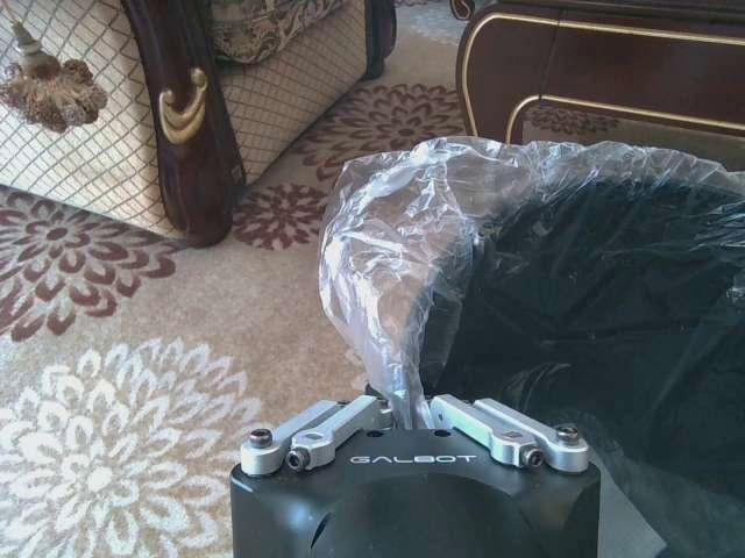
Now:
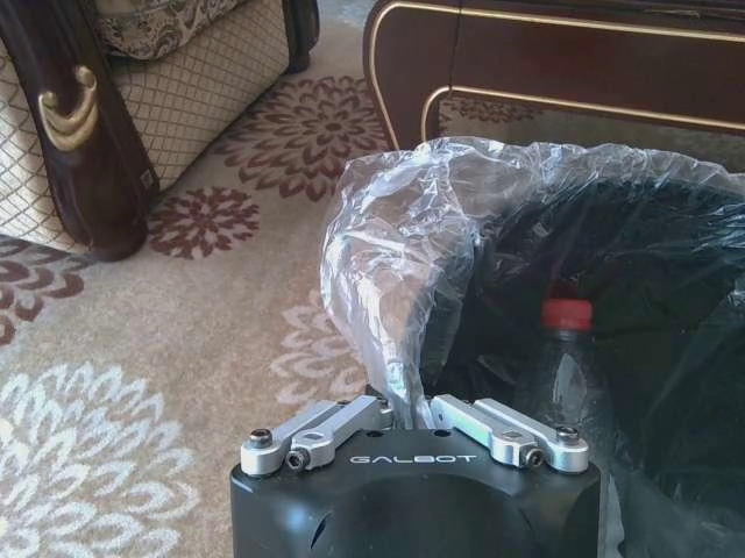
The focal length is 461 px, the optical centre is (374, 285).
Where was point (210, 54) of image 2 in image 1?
[299, 59]
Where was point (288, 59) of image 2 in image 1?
[365, 67]
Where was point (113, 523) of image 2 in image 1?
[202, 484]
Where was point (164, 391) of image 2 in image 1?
[247, 369]
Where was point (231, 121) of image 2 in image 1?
[310, 123]
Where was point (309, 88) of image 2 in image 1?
[383, 95]
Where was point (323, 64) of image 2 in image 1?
[396, 72]
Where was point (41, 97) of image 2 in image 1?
[162, 94]
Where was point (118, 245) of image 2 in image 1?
[208, 233]
